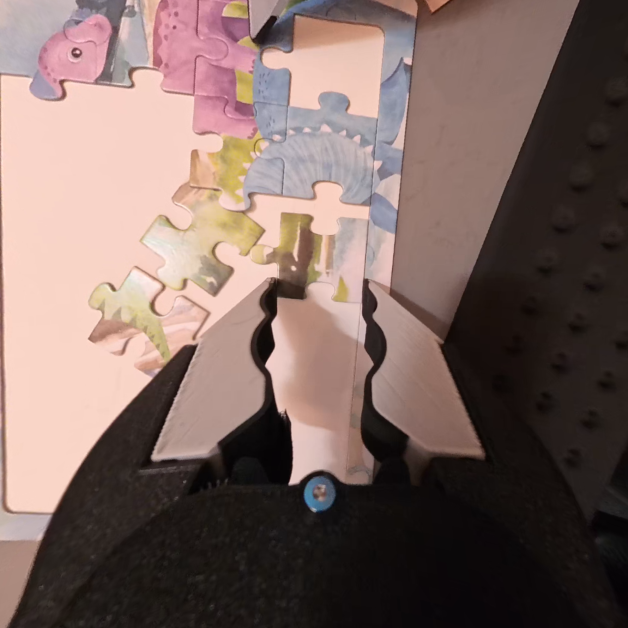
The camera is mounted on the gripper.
Question: Verify: the spot at <33, 539> has smaller depth from the camera than the dark studded mat @ <571, 227>. Answer yes or no.
Answer: no

Question: Depth estimate for the spot at <147, 236>, please. I need it in centimetres.
Answer: 15.3cm

Question: Judging from the image, how far is the puzzle tray @ <77, 227> from the spot at <147, 236> (centimetres)?
Answer: 3.5cm

Question: The dark studded mat @ <571, 227> to the spot at <331, 129>, how far (centimetres)?
Answer: 13.2cm

Question: what is distance of the puzzle tray @ <77, 227> to the camera
I need it in centimetres.
Answer: 15.2cm

